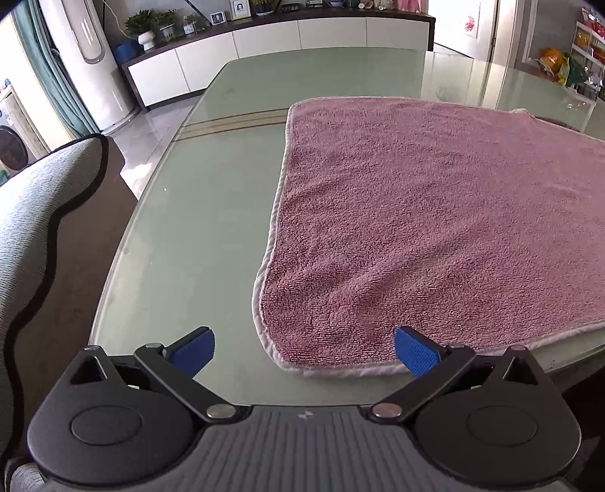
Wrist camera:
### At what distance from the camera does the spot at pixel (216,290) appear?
The spot at pixel (216,290) sits about 205 millimeters away.

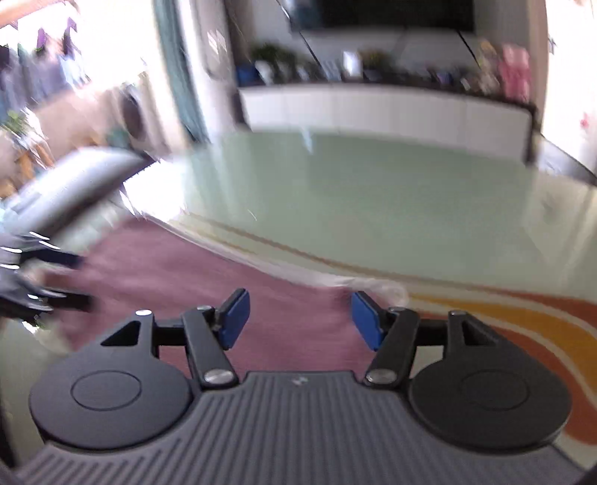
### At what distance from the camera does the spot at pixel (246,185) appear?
The spot at pixel (246,185) sits about 409 millimeters away.

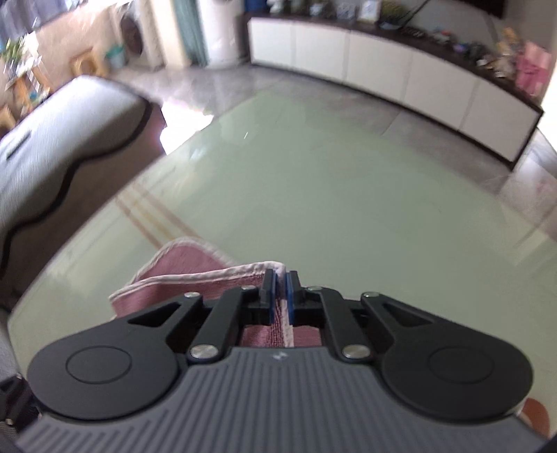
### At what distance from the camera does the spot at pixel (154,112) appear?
The spot at pixel (154,112) sits about 698 millimeters away.

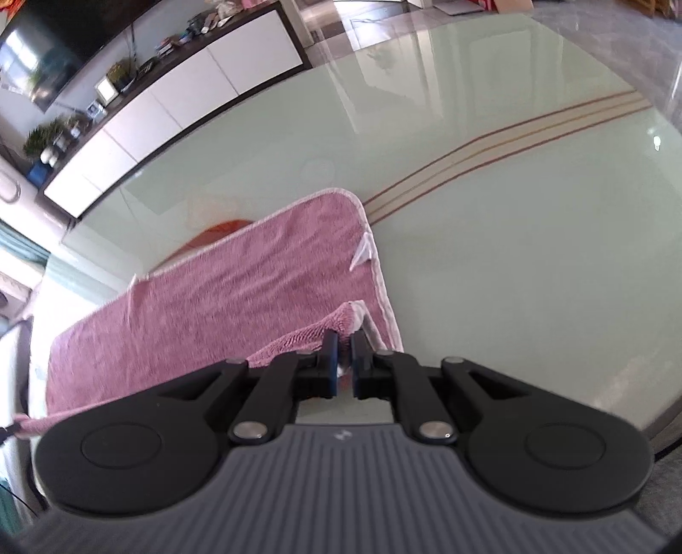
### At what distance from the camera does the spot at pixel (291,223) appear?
The spot at pixel (291,223) sits about 322 millimeters away.

